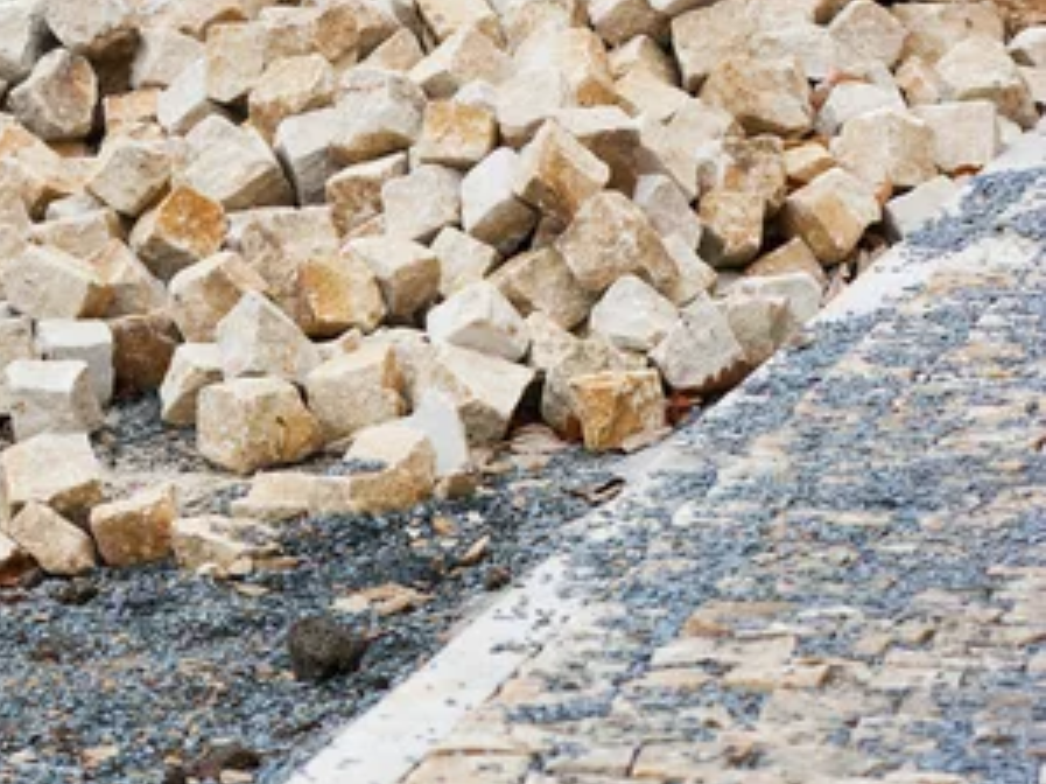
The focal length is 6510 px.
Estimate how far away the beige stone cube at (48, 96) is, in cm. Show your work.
Endpoints: (57, 48), (57, 145)
Real size ≈ 29.4 cm
Apparent size = 145 − 48 = 97 px
Depth = focal length × real size / apparent size = 6510 × 29.4 / 97 = 1973.1 cm
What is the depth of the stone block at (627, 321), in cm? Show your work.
Endpoints: (602, 296), (661, 342)
Real size ≈ 19.9 cm
Apparent size = √((661 − 602)² + (342 − 296)²) = 75 px
Depth = focal length × real size / apparent size = 6510 × 19.9 / 75 = 1727.3 cm
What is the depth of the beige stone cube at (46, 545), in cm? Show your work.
Endpoints: (20, 509), (89, 573)
Real size ≈ 22.4 cm
Apparent size = √((89 − 20)² + (573 − 509)²) = 94 px
Depth = focal length × real size / apparent size = 6510 × 22.4 / 94 = 1551.3 cm
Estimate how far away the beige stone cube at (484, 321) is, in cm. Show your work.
Endpoints: (425, 325), (527, 326)
Real size ≈ 26.8 cm
Apparent size = √((527 − 425)² + (326 − 325)²) = 102 px
Depth = focal length × real size / apparent size = 6510 × 26.8 / 102 = 1710.5 cm
